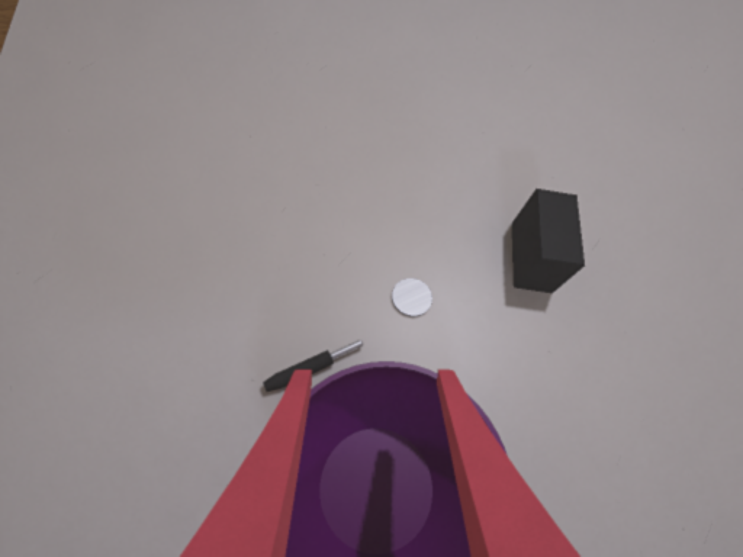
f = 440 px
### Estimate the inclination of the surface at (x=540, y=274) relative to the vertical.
0 deg

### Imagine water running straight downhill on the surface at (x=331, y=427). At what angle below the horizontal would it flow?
60 deg

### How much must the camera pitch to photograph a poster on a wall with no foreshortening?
64 deg

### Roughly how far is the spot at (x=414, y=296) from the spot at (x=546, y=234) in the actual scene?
77mm

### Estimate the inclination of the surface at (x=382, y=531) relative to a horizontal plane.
0 deg

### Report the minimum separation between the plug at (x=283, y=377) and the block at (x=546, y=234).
95mm

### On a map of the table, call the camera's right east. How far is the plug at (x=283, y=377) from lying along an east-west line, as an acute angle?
27 deg

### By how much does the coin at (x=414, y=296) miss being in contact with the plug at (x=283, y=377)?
28mm

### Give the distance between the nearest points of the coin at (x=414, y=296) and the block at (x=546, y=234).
49mm

